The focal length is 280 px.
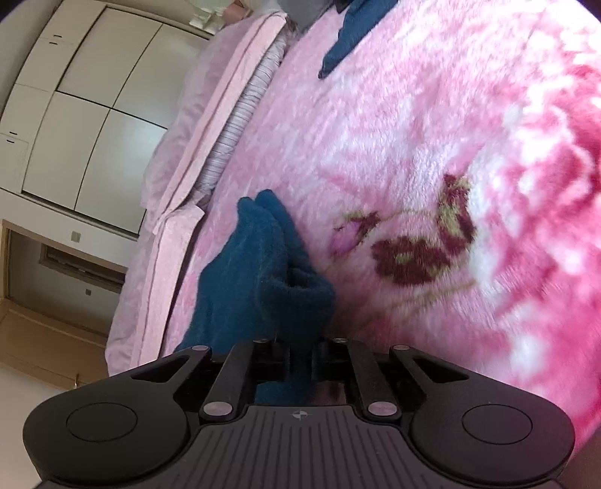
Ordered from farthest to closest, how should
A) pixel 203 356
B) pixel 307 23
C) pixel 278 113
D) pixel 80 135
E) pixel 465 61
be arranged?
pixel 80 135 > pixel 307 23 > pixel 278 113 > pixel 465 61 > pixel 203 356

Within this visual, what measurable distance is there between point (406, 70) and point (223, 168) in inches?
23.97

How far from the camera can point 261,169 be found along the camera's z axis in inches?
18.57

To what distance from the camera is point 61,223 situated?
4.844 ft

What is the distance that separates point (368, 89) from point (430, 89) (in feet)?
0.331

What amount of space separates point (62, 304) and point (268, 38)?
3.005 meters

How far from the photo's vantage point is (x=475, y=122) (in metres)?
0.141

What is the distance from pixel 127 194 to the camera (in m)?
1.703

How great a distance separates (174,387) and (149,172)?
893mm

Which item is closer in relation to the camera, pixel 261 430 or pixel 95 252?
pixel 261 430

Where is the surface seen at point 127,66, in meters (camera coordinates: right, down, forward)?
(-1.171, -1.398, 1.342)

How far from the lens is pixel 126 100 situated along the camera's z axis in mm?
1444

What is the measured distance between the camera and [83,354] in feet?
5.354

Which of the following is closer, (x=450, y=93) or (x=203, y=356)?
(x=203, y=356)

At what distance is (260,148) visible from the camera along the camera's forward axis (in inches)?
20.49

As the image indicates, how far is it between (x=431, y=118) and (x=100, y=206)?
6.911 ft

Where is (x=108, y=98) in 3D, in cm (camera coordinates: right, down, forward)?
(-130.4, -117.5, 139.0)

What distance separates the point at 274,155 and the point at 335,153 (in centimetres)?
18.7

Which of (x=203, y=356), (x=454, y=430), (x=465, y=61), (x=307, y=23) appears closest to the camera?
(x=454, y=430)

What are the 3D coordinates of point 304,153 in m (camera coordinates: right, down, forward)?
(0.013, -0.147, 0.349)

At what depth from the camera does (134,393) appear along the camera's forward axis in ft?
0.188

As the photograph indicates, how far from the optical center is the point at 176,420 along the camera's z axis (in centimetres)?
5.1

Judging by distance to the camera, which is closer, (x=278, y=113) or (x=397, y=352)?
(x=397, y=352)
